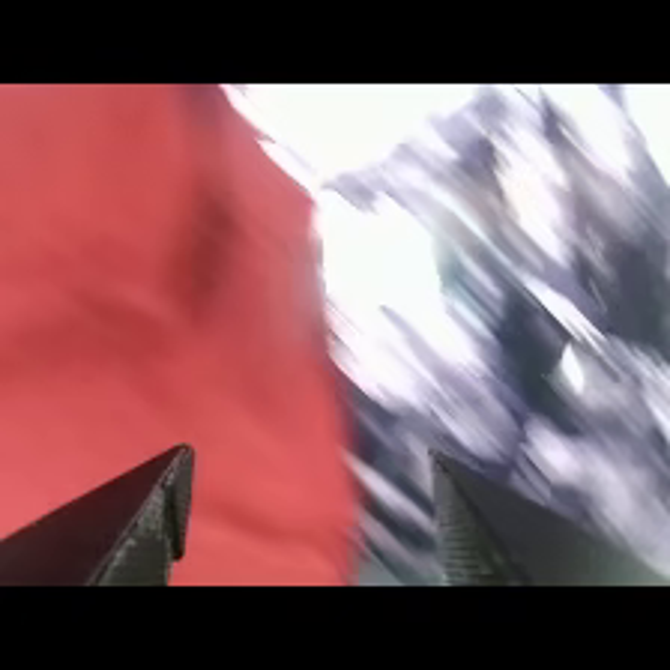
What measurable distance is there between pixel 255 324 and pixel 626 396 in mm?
170

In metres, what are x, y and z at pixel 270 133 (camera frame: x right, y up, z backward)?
(-0.009, 0.104, -0.297)

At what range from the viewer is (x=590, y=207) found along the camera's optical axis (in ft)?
0.87

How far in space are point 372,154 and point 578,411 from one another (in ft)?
0.47

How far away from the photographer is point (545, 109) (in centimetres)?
25.6

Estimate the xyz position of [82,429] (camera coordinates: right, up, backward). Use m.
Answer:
(-0.118, -0.032, -0.386)

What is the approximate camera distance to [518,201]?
273 mm

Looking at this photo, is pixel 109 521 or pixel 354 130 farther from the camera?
pixel 354 130

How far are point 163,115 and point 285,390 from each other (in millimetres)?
142

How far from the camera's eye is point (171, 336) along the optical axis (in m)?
0.36

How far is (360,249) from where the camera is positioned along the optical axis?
0.30m

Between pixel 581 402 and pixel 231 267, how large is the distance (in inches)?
6.71

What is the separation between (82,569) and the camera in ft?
0.34

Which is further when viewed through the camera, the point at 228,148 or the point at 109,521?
the point at 228,148

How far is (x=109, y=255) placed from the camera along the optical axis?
34.9 centimetres

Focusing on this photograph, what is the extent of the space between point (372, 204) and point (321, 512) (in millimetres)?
171

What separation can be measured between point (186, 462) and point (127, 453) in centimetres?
24.5

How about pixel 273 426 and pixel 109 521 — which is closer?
pixel 109 521

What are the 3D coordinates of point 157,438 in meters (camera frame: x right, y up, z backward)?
(-0.076, -0.037, -0.388)

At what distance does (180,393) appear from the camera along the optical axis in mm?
373

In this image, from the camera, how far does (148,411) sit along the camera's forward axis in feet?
1.26
